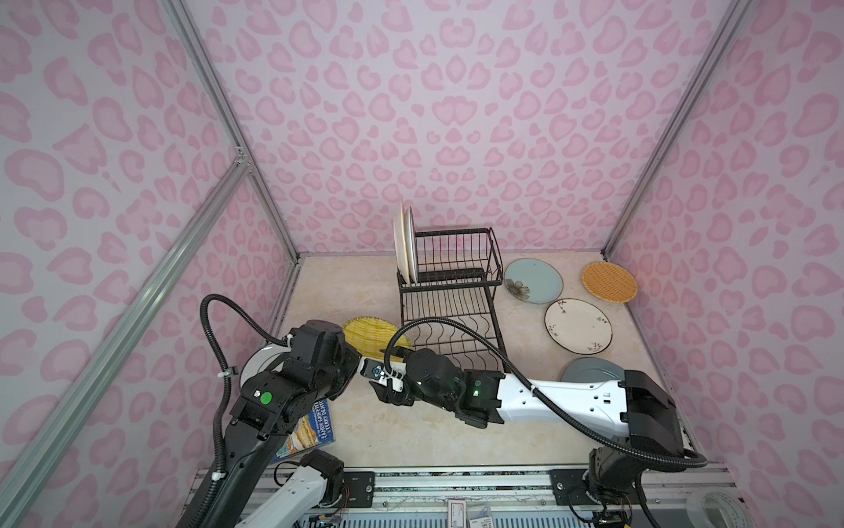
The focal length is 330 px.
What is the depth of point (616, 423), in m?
0.431
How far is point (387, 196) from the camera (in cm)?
108.5
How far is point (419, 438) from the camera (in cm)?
82.3
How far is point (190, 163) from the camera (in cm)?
76.1
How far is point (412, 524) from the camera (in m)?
0.712
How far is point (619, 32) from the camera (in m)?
0.757
